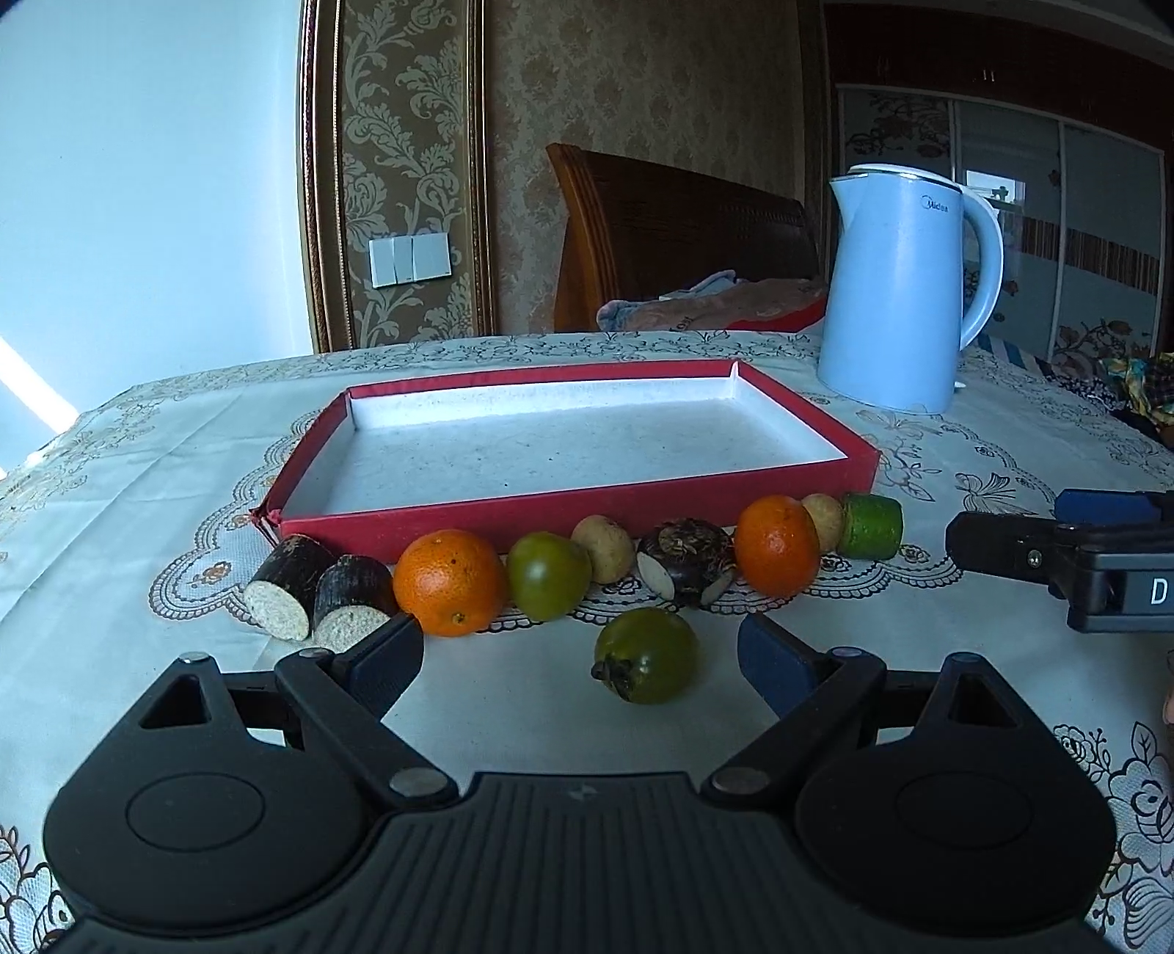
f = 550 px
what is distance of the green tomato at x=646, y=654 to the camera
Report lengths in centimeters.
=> 16.5 centimeters.
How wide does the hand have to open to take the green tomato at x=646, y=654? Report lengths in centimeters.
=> 3.4 centimeters.
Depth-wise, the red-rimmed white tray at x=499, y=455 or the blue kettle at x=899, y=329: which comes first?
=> The red-rimmed white tray.
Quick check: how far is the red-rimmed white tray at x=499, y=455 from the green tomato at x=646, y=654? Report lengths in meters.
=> 0.211 meters.
